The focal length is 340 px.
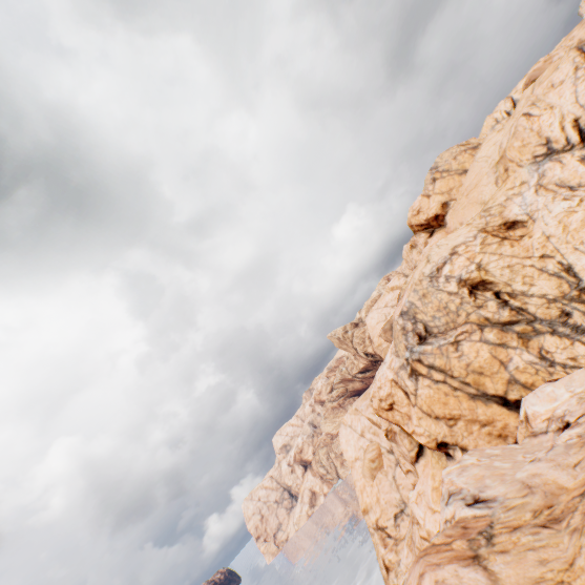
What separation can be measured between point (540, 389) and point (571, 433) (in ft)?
19.7

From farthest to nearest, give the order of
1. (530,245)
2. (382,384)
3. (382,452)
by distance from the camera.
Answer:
1. (382,452)
2. (382,384)
3. (530,245)

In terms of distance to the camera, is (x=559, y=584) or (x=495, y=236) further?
(x=495, y=236)

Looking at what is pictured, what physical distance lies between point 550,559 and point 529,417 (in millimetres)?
11163

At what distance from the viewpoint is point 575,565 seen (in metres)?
9.23

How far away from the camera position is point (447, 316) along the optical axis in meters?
29.3

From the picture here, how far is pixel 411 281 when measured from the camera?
34593 mm

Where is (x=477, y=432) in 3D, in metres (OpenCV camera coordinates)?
(15.63, 11.84, 28.84)

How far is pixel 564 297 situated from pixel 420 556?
22.3m

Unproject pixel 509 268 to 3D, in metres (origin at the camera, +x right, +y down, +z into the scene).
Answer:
(17.30, -1.87, 27.55)

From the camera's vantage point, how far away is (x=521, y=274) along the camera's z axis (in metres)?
27.1

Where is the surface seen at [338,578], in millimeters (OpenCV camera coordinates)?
(9447, 57836, 67177)

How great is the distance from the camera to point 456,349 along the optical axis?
2809cm

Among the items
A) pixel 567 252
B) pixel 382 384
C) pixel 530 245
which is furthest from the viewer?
pixel 382 384

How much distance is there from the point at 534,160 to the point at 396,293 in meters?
32.4

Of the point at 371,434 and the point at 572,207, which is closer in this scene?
the point at 572,207

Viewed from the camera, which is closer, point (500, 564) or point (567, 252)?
point (500, 564)

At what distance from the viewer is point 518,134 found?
30.3 metres

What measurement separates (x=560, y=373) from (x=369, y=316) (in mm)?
40280

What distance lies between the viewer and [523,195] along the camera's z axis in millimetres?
30045

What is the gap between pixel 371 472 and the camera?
52.9 m

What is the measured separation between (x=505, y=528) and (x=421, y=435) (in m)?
21.8

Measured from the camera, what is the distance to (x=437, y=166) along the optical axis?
176 feet
